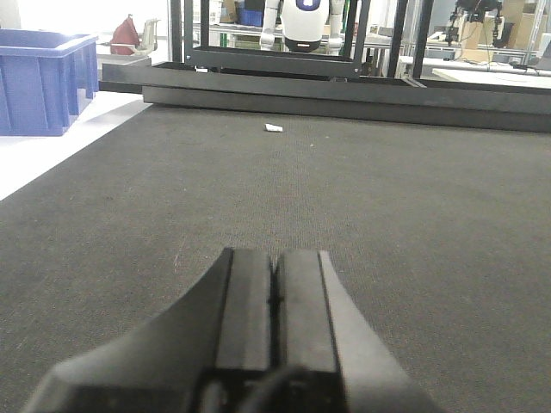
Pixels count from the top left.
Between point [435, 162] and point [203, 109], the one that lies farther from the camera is point [203, 109].
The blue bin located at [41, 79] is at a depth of 801 millimeters.
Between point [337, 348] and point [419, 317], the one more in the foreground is point [337, 348].
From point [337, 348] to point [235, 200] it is 440 millimeters.
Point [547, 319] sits 337 millimeters from the camera.
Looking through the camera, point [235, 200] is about 514 millimeters away.
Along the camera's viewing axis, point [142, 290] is 339 millimeters out.
